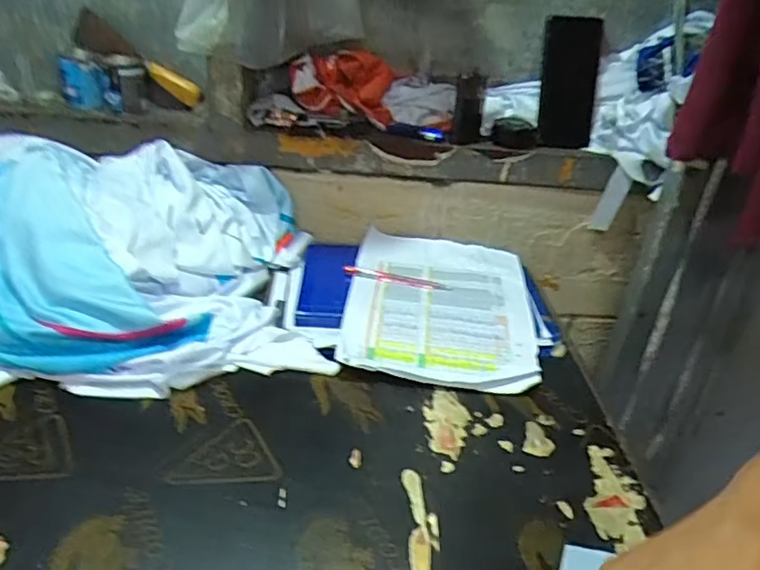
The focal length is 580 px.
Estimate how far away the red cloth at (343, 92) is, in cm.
78.1
